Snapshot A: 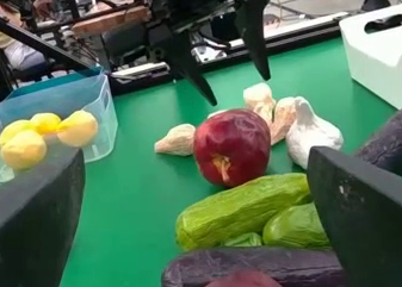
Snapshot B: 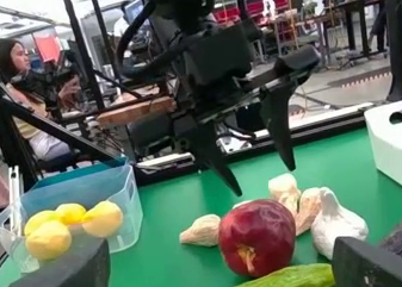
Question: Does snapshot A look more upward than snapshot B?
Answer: no

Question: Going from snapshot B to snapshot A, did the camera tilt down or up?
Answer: down

